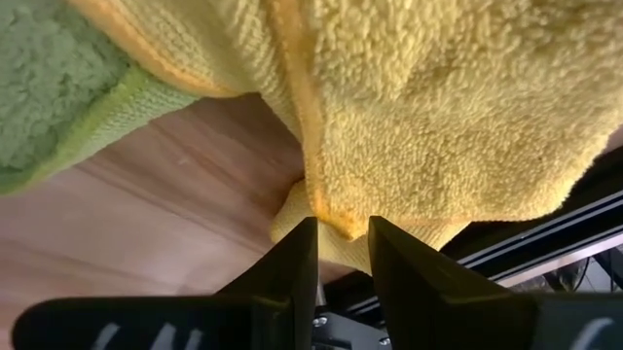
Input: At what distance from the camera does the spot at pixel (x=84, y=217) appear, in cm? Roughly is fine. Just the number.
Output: 12
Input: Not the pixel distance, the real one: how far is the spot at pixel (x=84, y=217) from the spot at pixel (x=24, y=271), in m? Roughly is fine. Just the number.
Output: 0.05
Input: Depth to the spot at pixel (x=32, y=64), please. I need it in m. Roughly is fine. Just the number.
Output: 0.06
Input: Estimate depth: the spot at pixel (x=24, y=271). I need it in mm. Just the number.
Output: 138
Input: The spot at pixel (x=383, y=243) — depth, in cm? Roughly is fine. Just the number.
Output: 9
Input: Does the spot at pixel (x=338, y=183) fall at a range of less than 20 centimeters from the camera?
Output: yep
